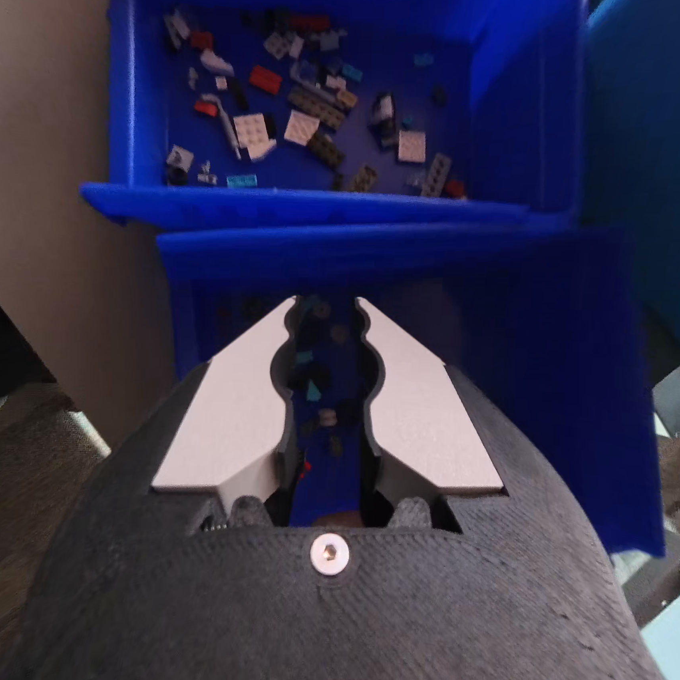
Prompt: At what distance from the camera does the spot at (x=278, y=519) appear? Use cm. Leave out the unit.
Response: 25.3

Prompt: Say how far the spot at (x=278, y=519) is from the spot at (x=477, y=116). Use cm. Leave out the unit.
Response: 37.9

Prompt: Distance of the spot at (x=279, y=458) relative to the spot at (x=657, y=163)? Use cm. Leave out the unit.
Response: 29.4

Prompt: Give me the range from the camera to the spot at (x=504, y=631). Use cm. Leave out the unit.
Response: 4.5

